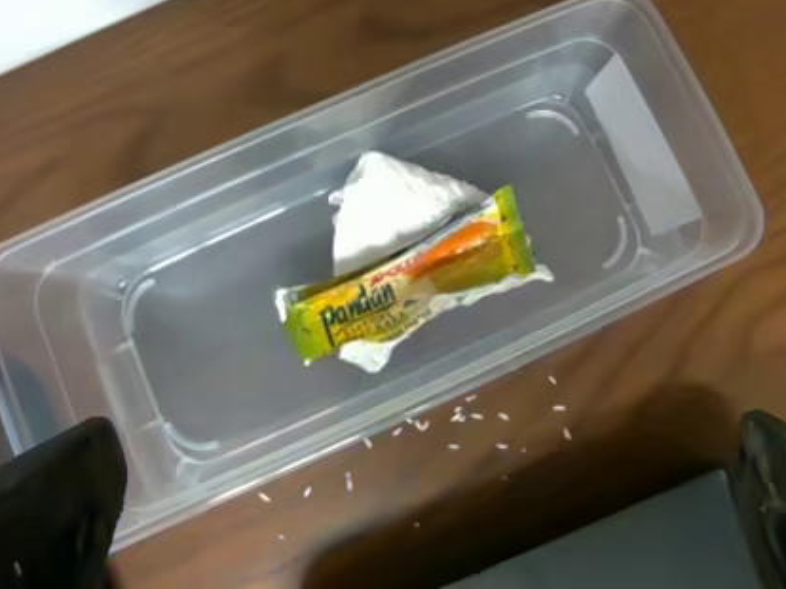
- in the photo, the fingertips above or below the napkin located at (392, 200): below
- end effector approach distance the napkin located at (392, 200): 22.2 cm
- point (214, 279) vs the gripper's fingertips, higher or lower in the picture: higher
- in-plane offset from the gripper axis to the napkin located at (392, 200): left 1.3 cm, down 3.8 cm
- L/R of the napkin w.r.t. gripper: left
